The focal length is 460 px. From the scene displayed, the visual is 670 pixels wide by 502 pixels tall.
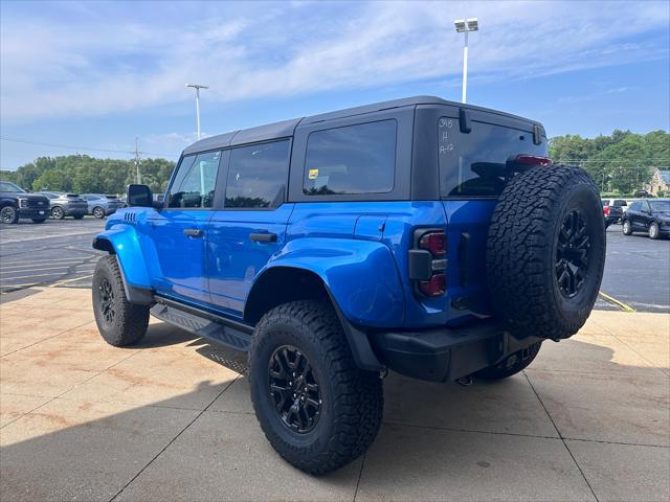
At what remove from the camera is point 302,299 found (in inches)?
113

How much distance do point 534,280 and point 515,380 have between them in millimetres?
2141

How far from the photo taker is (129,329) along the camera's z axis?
463 centimetres

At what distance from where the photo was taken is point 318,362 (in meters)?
2.43

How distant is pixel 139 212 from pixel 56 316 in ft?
8.49

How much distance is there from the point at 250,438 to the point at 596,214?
2.50m

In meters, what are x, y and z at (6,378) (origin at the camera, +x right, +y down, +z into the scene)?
(-2.82, 1.09, 3.95)

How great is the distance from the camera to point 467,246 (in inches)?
92.8

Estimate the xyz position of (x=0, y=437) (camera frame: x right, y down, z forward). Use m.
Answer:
(-2.17, 1.21, 2.98)

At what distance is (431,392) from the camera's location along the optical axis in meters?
3.74

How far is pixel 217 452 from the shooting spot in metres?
2.82

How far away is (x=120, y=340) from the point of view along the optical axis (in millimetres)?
4660

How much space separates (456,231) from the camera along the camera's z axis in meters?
2.34

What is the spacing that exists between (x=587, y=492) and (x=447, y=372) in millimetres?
1067

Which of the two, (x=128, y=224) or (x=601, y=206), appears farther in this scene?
(x=128, y=224)

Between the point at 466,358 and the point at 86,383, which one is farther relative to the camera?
the point at 86,383

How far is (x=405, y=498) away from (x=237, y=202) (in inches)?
88.2

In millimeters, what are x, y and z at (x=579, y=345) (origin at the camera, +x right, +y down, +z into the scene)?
(2611, 1012, 4906)

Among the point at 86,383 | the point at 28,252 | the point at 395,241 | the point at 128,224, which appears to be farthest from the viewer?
the point at 28,252

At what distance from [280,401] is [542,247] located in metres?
1.70

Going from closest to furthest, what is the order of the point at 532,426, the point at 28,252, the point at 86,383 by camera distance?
the point at 532,426, the point at 86,383, the point at 28,252

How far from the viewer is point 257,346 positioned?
9.16ft

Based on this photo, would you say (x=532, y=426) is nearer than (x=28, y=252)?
Yes
